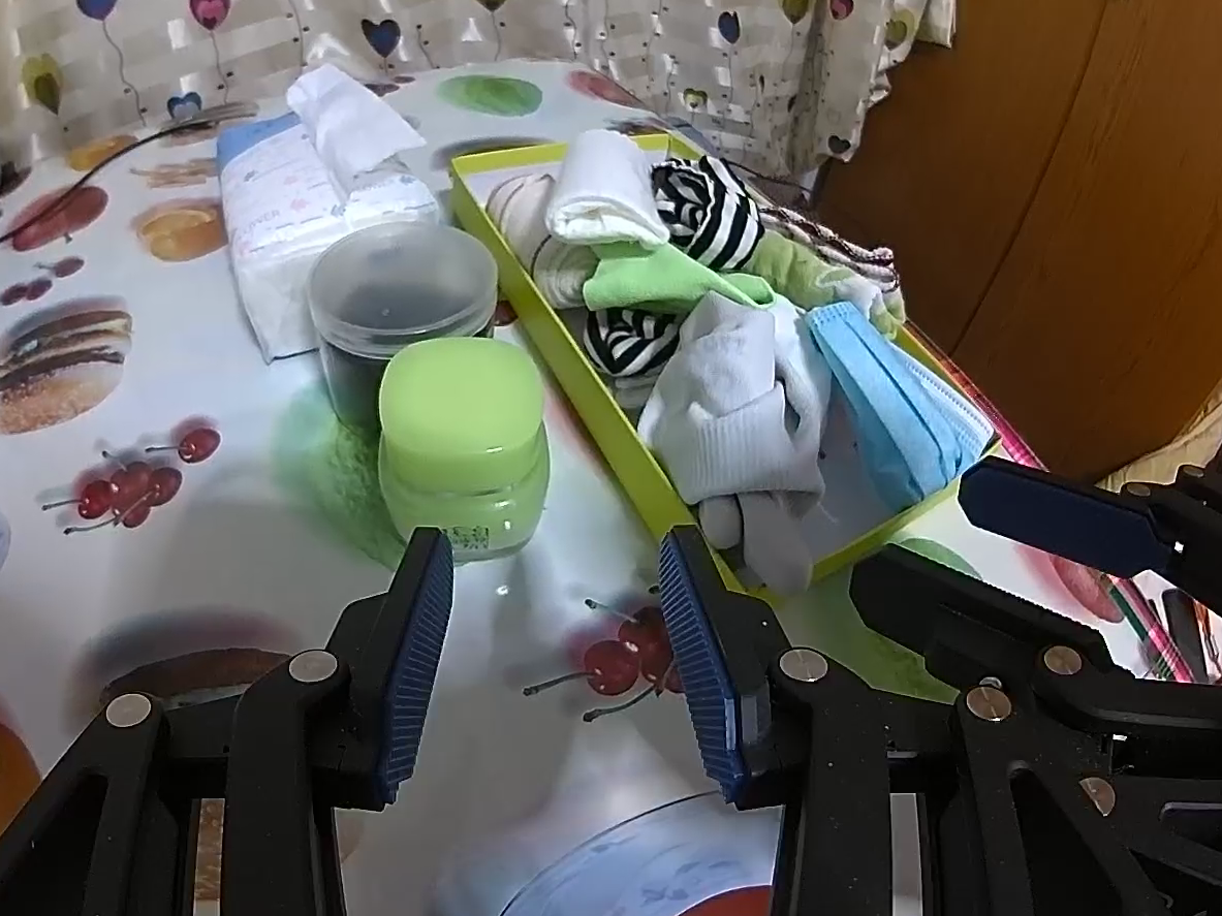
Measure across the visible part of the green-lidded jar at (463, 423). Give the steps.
Real size ≈ 7.2 cm
Edges: (463, 337), (463, 561)
Size in the image = 561 - 337 = 224 px
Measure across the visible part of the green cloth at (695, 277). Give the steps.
Real size ≈ 6.3 cm
Edges: (591, 276), (758, 278)
Size in the image = sqrt((758 - 591)^2 + (278 - 276)^2) = 167 px
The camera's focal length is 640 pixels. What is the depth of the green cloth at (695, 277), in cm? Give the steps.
Distance from the camera = focal length * real size / size in the image = 640 * 6.3 / 167 = 24.1 cm
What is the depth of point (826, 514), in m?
0.230
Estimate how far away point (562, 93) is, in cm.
51.0
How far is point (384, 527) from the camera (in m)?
0.216
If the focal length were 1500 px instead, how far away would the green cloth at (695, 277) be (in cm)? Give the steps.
Distance from the camera = focal length * real size / size in the image = 1500 * 6.3 / 167 = 56.6 cm
